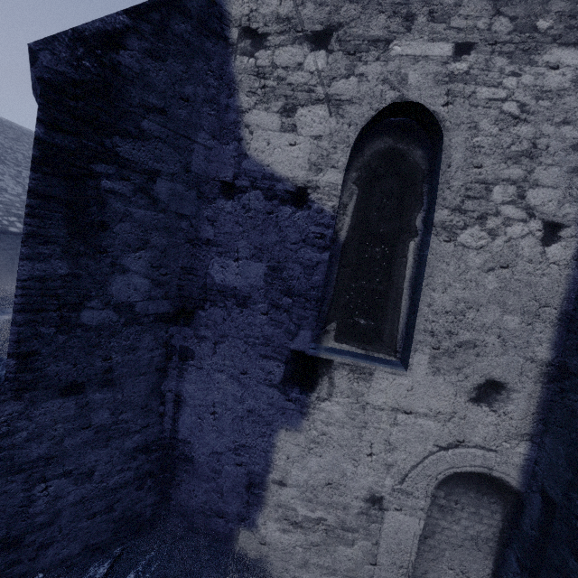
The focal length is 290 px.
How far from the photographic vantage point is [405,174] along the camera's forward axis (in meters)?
3.12

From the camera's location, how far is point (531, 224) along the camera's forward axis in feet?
8.80

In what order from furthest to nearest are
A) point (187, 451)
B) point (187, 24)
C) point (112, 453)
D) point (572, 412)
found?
point (187, 451) > point (112, 453) > point (187, 24) > point (572, 412)

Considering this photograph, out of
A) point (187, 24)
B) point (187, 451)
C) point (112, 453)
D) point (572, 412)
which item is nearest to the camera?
point (572, 412)

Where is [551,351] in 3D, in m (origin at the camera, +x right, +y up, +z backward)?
(2.49, -0.60, -2.74)

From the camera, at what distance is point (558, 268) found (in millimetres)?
2676

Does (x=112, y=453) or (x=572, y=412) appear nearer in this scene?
(x=572, y=412)

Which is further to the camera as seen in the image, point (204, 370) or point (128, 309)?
point (204, 370)

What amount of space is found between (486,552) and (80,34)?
6000 millimetres

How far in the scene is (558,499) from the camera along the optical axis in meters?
2.51

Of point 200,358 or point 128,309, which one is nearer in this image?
point 128,309

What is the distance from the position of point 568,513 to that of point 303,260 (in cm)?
312

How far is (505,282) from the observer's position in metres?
2.75

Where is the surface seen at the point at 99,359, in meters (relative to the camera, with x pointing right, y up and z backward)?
(-1.83, -0.69, -2.80)

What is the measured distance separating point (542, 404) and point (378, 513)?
2.00 m

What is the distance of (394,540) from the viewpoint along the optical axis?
3.12m

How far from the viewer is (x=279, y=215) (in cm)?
304

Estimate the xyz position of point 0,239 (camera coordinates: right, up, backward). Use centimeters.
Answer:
(-1259, 215, -1261)

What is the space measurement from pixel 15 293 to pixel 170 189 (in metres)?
1.56

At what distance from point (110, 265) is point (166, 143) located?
1298 millimetres

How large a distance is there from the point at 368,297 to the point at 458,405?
1.40 metres

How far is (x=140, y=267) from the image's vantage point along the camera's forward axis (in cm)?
290

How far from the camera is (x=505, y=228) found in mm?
2719
